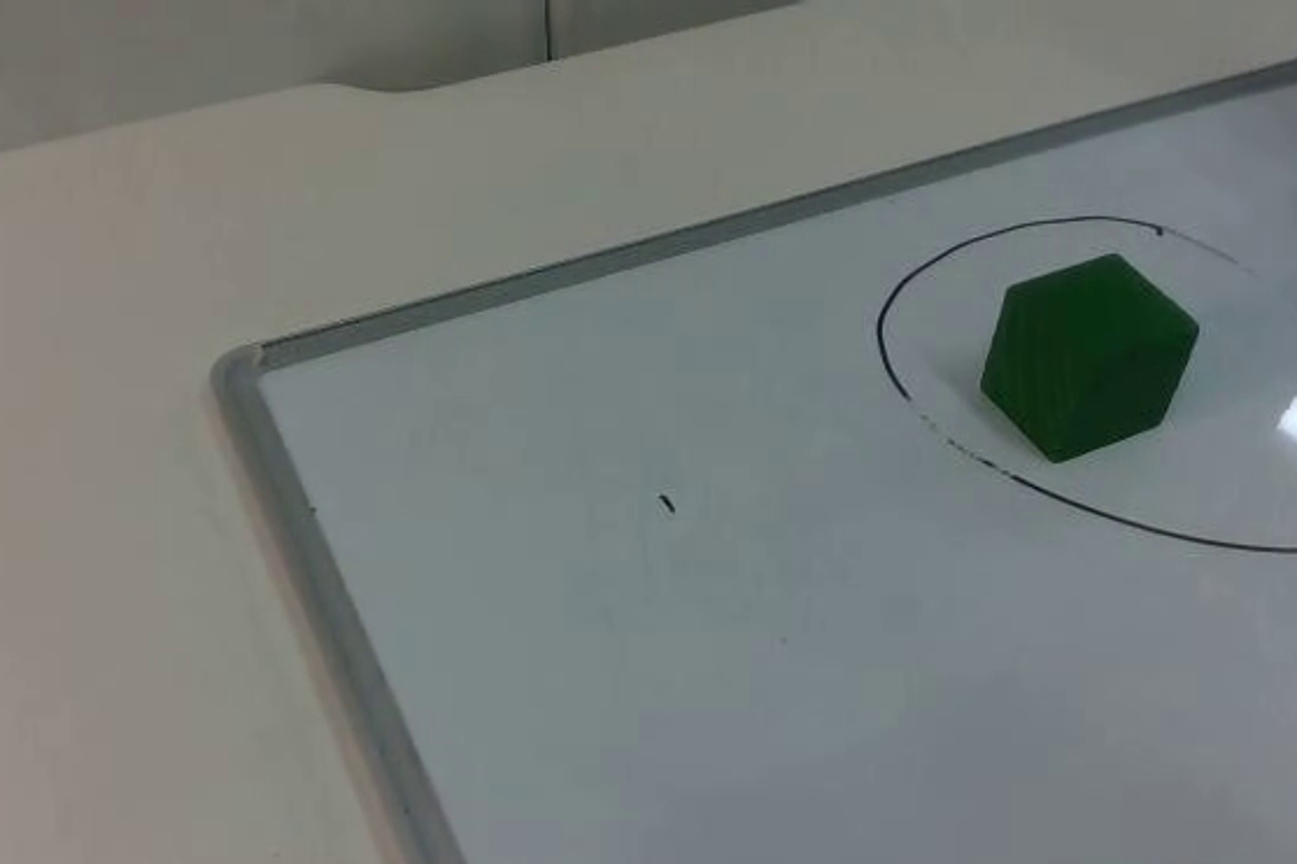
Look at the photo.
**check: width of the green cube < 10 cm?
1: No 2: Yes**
2: Yes

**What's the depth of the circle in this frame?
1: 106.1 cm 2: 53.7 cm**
2: 53.7 cm

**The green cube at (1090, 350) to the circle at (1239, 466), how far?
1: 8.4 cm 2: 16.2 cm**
1: 8.4 cm

